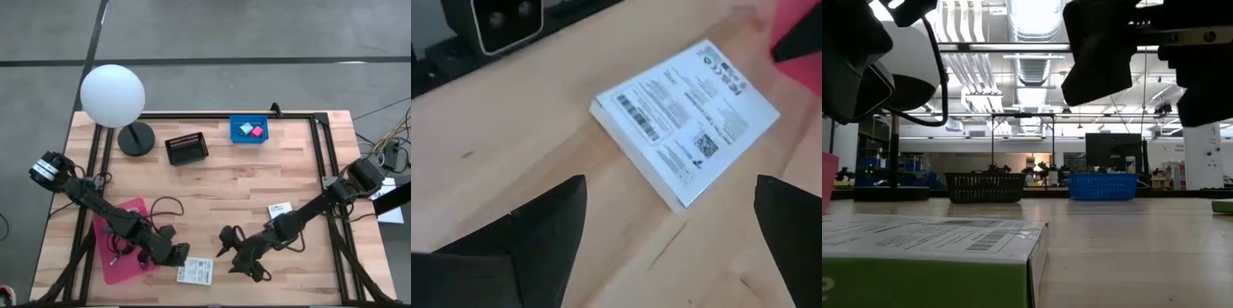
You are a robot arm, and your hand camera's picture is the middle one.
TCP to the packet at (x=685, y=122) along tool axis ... 4 in
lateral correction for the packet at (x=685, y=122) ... right
